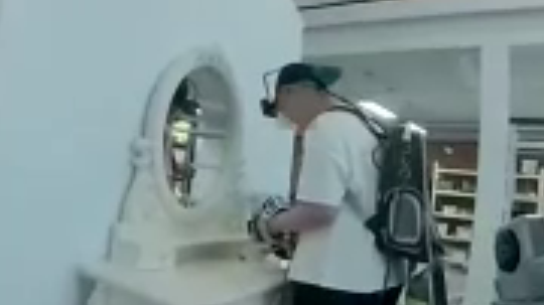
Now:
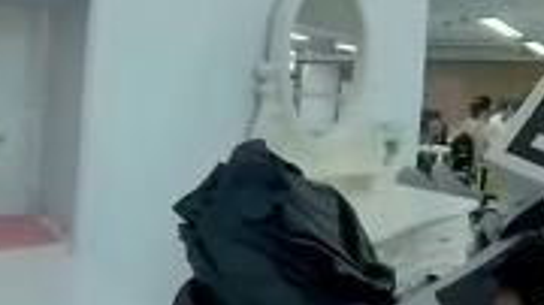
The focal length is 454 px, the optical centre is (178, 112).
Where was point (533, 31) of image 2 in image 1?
[408, 113]
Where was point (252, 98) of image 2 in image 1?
[129, 169]
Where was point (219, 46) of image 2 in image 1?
[98, 123]
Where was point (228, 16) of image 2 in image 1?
[109, 96]
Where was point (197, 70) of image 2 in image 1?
[77, 144]
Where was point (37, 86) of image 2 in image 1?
out of view
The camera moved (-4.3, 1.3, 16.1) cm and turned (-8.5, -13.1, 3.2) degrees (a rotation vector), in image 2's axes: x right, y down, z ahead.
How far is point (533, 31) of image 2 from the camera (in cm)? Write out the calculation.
In image 1: (408, 113)
Lens distortion: too large to triangulate
Estimated depth ≈ 497.9 cm
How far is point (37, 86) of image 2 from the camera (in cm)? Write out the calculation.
In image 1: out of view, so can't triangulate
Estimated depth ≈ 101.9 cm
